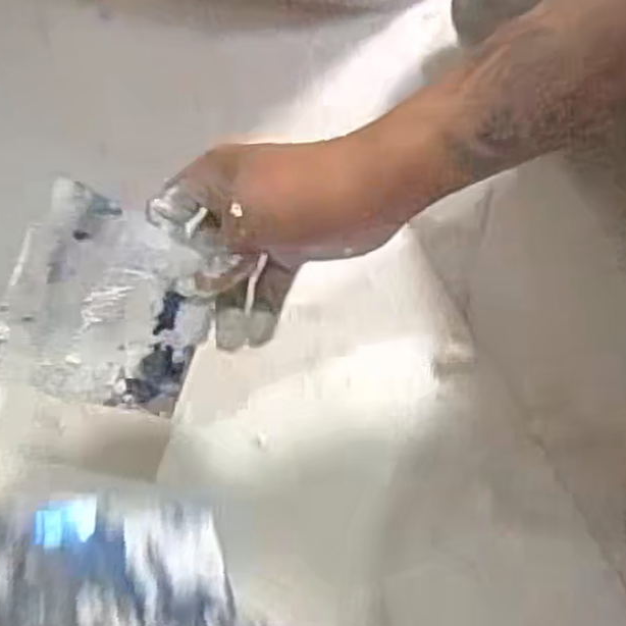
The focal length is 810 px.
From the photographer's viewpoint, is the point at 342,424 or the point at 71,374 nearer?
the point at 71,374

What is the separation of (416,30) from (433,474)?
13.58 inches

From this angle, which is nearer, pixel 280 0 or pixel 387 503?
pixel 387 503

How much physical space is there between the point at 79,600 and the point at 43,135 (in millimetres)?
412

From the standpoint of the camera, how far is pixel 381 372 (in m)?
0.514

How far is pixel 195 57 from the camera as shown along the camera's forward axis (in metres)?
0.628

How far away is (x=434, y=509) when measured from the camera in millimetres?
490

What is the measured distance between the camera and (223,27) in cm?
63.7

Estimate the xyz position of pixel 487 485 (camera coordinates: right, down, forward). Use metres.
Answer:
(0.104, 0.103, 0.494)

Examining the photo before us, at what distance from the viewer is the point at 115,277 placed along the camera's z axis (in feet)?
1.309

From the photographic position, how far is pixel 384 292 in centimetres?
53.6

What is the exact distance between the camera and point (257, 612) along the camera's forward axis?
44.7 cm

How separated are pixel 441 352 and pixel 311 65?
254 mm

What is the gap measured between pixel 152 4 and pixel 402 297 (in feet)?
1.066

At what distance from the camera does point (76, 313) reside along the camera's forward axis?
1.310 feet

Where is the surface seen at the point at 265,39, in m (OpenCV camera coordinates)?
(-0.037, -0.215, 0.634)

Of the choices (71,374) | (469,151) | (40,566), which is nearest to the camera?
(40,566)

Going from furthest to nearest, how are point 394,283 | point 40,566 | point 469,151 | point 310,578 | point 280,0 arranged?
point 280,0
point 394,283
point 310,578
point 469,151
point 40,566

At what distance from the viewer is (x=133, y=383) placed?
40.0 centimetres

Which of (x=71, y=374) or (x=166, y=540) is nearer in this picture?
(x=166, y=540)

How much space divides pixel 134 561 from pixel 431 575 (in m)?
0.220

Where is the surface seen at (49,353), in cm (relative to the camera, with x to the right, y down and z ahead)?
(-13.1, 2.0, 40.0)

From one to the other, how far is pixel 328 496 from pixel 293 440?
3.8 centimetres
